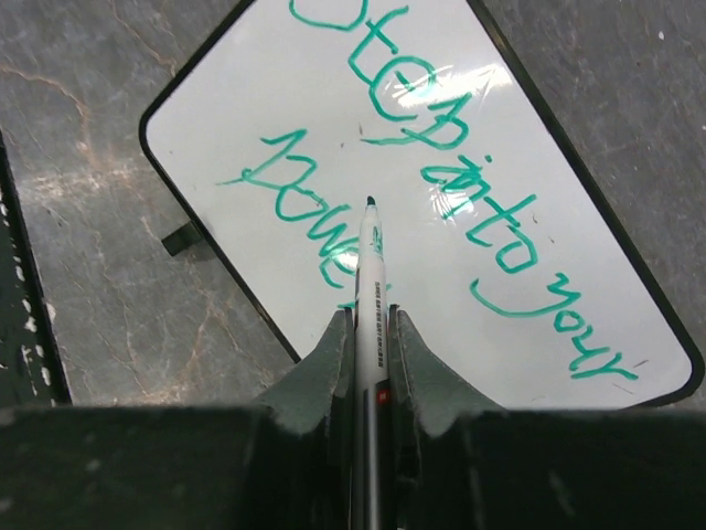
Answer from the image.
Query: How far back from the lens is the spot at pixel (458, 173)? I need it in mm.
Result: approximately 240mm
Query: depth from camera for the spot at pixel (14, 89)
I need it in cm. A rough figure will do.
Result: approximately 32cm
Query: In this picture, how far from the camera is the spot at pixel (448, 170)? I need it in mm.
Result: approximately 241mm
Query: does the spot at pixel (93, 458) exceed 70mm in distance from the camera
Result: nope
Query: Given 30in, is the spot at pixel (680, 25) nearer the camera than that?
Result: yep
